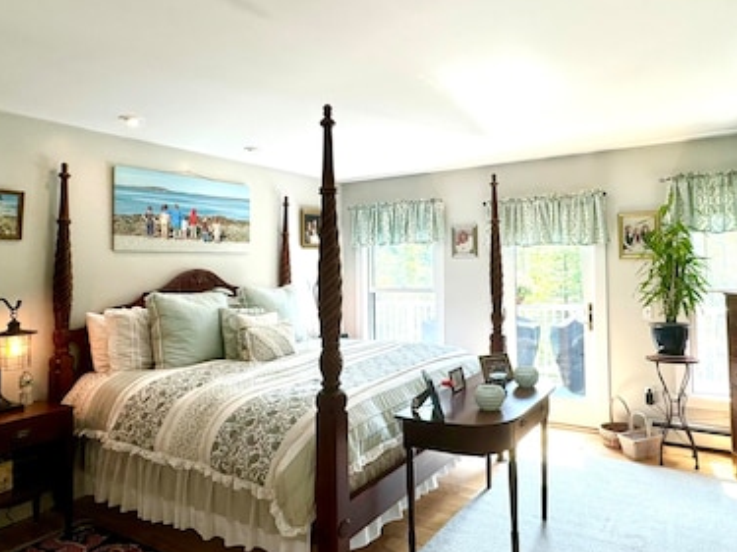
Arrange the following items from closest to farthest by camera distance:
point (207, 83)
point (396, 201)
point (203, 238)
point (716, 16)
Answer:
point (716, 16) → point (207, 83) → point (203, 238) → point (396, 201)

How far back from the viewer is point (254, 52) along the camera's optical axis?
227 cm

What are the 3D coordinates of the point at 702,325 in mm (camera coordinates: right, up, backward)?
(2625, -375, -3831)

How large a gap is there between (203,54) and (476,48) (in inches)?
47.7

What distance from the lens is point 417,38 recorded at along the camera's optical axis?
2.08 metres

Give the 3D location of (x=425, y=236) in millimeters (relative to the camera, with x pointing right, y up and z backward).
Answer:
(586, 405, -5026)

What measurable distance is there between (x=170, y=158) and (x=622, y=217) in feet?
12.0

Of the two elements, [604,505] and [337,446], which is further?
[604,505]

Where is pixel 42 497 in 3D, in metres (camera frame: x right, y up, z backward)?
(-1.93, -1.31, -3.39)

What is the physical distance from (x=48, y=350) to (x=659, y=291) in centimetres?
413

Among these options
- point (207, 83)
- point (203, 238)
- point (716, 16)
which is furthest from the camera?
point (203, 238)

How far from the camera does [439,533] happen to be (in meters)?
2.82

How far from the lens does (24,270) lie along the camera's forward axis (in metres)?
3.33

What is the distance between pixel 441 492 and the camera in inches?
132

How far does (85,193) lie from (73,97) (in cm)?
85

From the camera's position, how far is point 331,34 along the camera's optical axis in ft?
6.78

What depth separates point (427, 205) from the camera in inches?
197

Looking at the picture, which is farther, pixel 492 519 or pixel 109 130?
pixel 109 130

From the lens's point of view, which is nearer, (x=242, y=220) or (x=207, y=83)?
(x=207, y=83)

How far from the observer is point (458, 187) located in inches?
193

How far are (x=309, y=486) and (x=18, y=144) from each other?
270 cm

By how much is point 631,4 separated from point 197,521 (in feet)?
9.58

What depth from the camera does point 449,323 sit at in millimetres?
5026
